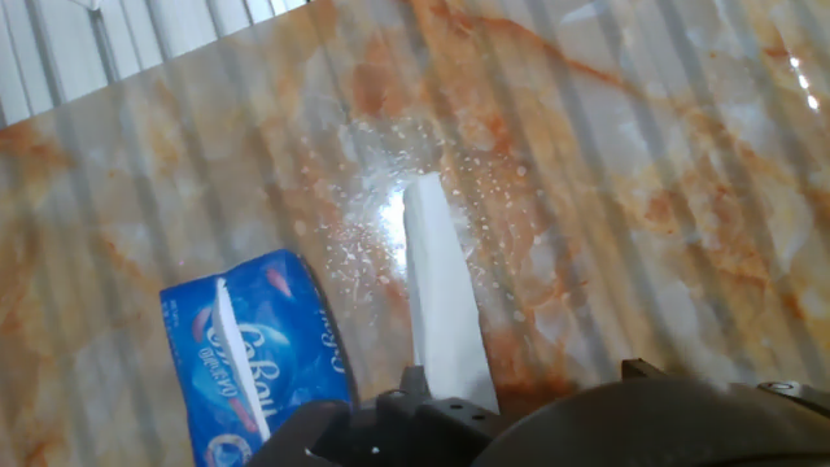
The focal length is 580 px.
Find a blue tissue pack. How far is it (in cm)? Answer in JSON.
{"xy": [283, 319], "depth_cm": 36.7}
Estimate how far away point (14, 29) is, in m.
0.457
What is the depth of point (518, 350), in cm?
41.3
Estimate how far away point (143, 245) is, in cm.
43.2
